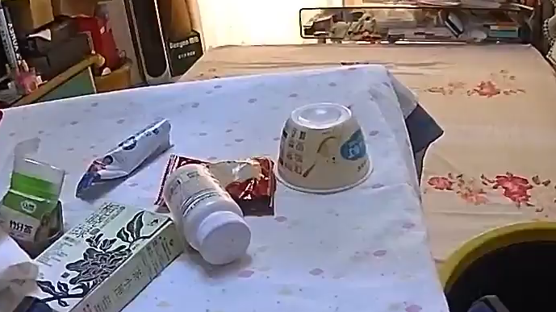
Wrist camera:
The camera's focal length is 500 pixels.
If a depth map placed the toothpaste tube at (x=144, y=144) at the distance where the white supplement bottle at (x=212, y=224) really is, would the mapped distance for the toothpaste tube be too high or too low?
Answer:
too low
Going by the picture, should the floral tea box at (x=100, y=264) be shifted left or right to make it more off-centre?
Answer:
left
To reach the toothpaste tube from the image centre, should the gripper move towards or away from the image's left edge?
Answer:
towards
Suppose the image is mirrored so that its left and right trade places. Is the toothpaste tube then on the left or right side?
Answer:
right
